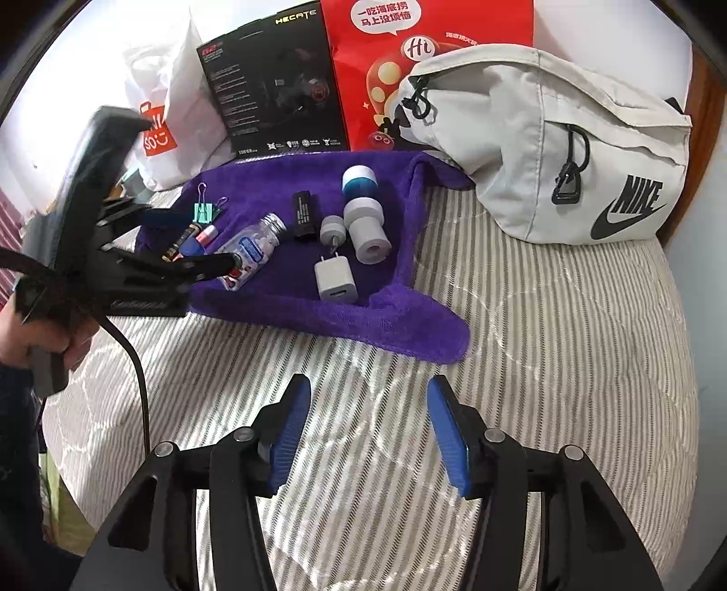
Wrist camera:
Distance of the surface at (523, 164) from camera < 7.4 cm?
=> No.
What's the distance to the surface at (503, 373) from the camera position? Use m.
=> 0.180 m.
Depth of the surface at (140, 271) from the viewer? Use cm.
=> 12.4 cm.
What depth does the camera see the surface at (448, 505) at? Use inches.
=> 5.5 in.
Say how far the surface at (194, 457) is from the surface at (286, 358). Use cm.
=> 14.6 cm.
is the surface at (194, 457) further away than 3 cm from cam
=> Yes.
